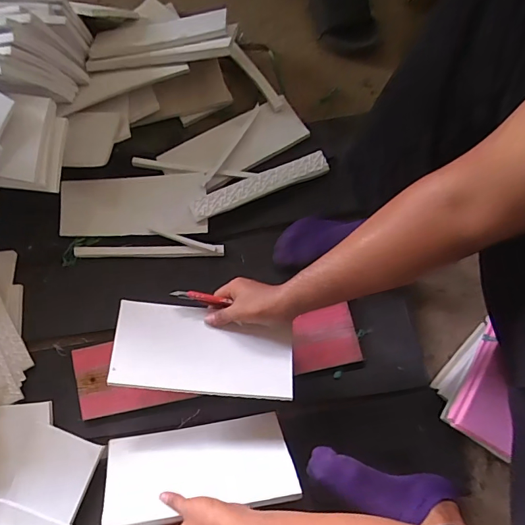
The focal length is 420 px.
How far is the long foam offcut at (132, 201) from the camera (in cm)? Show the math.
Edge pixels: (59, 198), (205, 194)
Physical size ≈ 27.9 cm
Size in the image = √((205 − 59)² + (198 − 194)²) = 146 px
Depth = focal length × physical size ÷ size in the image = 420 × 27.9 ÷ 146 = 80.3 cm
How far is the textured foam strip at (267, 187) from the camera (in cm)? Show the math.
Edge pixels: (192, 211), (326, 160)
Physical size ≈ 26.9 cm
Size in the image = √((326 − 192)² + (211 − 160)²) = 143 px
Depth = focal length × physical size ÷ size in the image = 420 × 26.9 ÷ 143 = 79.0 cm
